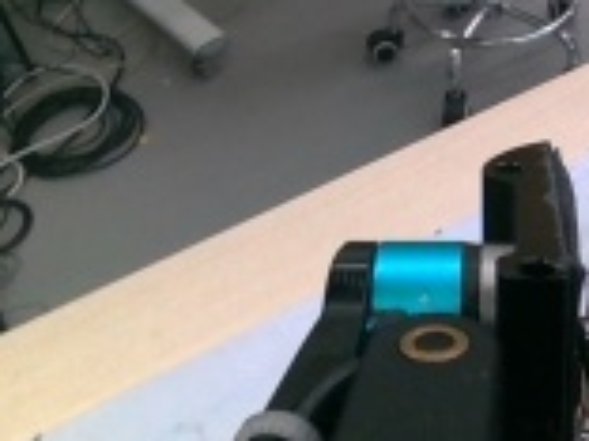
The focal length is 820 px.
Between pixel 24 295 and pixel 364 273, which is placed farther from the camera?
pixel 24 295

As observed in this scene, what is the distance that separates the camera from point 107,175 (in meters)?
1.46

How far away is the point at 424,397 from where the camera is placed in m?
0.06

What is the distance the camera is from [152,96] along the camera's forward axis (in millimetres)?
1581

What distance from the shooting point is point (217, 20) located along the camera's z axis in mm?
1709

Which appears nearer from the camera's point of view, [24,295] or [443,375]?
[443,375]

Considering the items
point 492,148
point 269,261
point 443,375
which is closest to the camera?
point 443,375

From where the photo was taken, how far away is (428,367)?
0.07 meters

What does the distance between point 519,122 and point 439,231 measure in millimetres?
107

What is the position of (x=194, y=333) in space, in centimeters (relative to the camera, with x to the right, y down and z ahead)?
(-4.4, 5.3, 41.4)

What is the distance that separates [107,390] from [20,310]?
3.123 feet

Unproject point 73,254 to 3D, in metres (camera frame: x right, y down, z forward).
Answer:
(-0.321, 0.049, 1.361)

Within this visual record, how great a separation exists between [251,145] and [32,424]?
1074 mm

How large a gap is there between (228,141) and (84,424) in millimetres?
1106

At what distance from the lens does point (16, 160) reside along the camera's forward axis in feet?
4.90

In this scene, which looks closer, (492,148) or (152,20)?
(492,148)

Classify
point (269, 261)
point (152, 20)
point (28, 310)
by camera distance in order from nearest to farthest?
point (269, 261) < point (28, 310) < point (152, 20)

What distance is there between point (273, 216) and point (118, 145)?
42.17 inches

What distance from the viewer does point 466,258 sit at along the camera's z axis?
0.09m

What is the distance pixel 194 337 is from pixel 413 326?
0.35 metres

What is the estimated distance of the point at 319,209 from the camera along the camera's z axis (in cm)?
46.2

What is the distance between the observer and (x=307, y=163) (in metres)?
1.40

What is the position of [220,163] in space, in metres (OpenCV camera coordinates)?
(-0.114, -0.096, 1.432)
